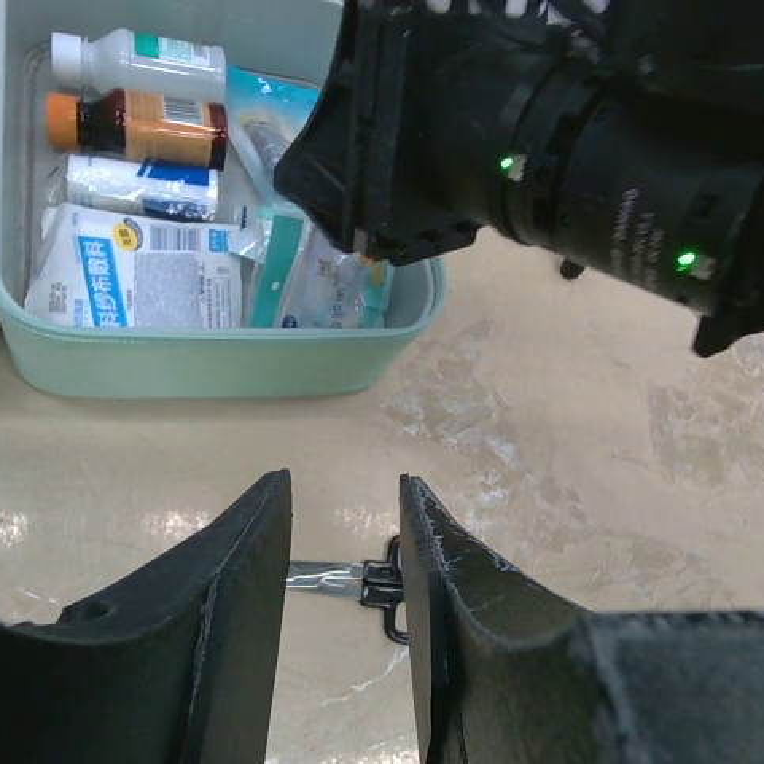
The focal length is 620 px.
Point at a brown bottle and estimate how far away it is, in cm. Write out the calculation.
Location: (136, 126)
Opposite edges: (46, 115), (227, 138)
Size in the image = √((227 − 46)² + (138 − 115)²) = 182 px
Real size ≈ 9.9 cm
Distance = focal length × real size ÷ size in the image = 620 × 9.9 ÷ 182 = 33.7 cm
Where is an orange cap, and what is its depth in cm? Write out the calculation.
Location: (61, 107)
Opposite edges: (61, 94), (63, 148)
Size in the image = √((63 − 61)² + (148 − 94)²) = 54 px
Real size ≈ 2.9 cm
Distance = focal length × real size ÷ size in the image = 620 × 2.9 ÷ 54 = 33.3 cm
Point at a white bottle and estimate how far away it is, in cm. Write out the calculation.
Location: (129, 59)
Opposite edges: (51, 54), (224, 71)
Size in the image = √((224 − 51)² + (71 − 54)²) = 174 px
Real size ≈ 9.8 cm
Distance = focal length × real size ÷ size in the image = 620 × 9.8 ÷ 174 = 34.9 cm
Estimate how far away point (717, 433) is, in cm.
51.1
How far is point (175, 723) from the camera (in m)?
0.06
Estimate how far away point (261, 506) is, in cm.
11.8
